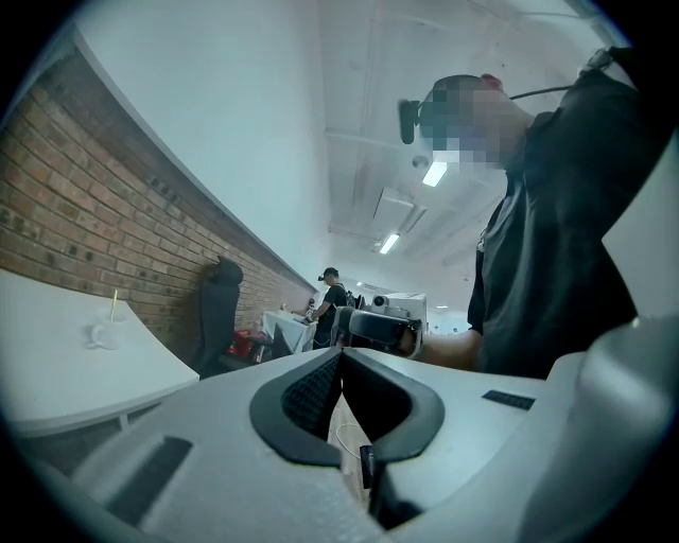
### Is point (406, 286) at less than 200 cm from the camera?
no

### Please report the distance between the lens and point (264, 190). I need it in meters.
Point (264, 190) has a depth from the camera of 1.070 m.

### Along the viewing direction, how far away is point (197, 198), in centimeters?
The range from the camera to point (197, 198) is 68.0 cm.

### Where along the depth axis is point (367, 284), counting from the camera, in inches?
In this image, the depth of point (367, 284) is roughly 188.8 in.

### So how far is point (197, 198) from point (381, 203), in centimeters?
The Euclidean distance from point (197, 198) to point (381, 203) measures 229.4 cm.

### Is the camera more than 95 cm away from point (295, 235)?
yes

